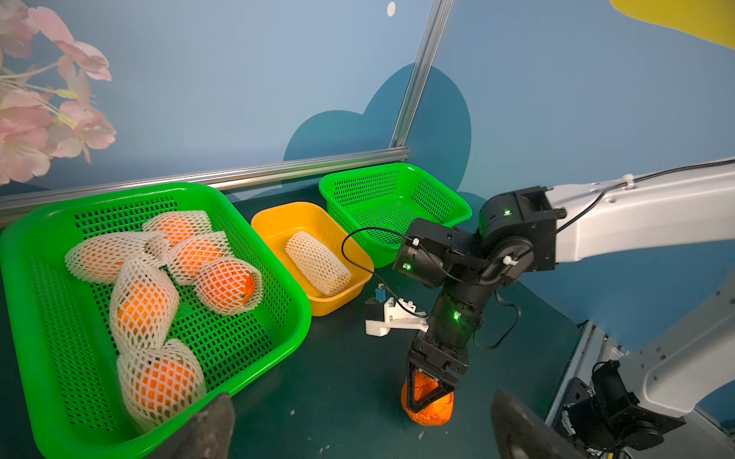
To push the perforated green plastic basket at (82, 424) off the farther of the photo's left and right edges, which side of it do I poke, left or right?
left
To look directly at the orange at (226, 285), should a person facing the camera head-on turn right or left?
right
